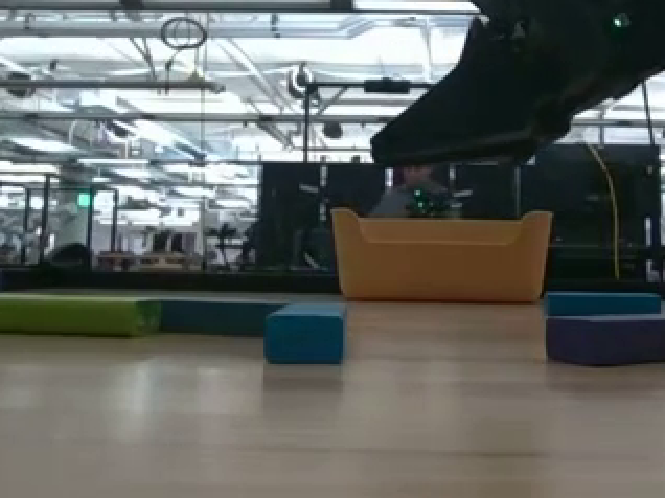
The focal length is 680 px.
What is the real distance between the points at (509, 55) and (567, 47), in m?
0.053
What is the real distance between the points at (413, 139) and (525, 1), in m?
0.094
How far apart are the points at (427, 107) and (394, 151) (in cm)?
2.7
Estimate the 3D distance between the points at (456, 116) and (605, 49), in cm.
8.7
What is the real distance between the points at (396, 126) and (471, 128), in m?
0.038
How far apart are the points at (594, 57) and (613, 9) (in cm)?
8.8
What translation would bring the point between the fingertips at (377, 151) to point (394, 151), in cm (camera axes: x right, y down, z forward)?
0.9, 0.1, -1.6
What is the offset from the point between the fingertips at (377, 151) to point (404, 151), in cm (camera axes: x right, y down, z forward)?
1.5, 0.1, -1.6
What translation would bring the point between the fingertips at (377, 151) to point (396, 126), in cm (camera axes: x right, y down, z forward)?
1.0, -1.2, -1.5
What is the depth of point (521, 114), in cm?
31.2
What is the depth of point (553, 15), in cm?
27.0
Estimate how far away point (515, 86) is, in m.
0.313
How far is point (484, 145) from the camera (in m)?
0.372
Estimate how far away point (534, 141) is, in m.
0.413
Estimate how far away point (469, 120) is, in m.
0.329
